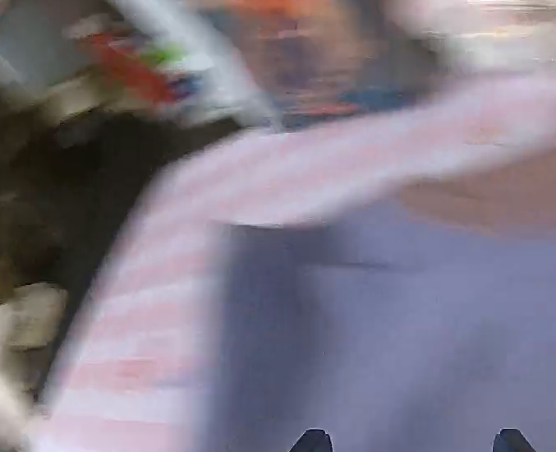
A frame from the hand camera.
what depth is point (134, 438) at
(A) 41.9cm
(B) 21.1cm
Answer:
(A) 41.9cm
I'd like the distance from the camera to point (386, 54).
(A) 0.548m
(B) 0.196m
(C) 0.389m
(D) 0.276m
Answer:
(C) 0.389m
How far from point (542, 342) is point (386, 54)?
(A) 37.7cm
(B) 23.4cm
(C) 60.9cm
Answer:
(B) 23.4cm
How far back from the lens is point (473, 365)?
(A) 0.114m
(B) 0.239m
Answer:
(B) 0.239m
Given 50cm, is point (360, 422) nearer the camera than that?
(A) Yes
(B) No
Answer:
(A) Yes
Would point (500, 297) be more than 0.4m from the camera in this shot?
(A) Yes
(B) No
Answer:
(B) No
